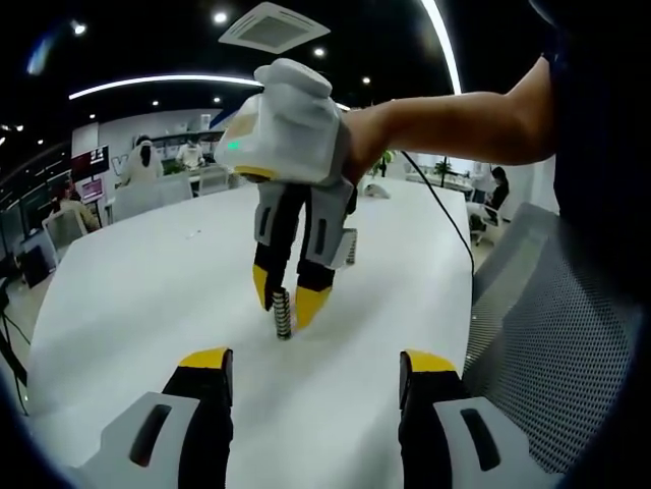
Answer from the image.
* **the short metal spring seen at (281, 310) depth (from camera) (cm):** 19.5
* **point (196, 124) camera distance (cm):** 367.8
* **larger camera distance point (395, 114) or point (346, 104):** point (346, 104)
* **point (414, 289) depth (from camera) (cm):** 29.0
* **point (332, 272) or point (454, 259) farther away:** point (454, 259)
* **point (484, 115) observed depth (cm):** 14.1
